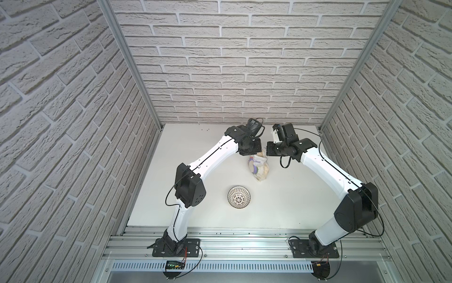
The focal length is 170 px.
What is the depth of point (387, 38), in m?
0.746
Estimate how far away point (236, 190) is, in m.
0.890
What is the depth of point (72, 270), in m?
0.592
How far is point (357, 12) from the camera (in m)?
0.740
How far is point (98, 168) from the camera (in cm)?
69.4
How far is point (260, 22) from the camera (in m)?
0.763
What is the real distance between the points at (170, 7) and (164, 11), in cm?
3.0
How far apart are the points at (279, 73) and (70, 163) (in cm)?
100.2
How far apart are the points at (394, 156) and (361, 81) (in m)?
0.423
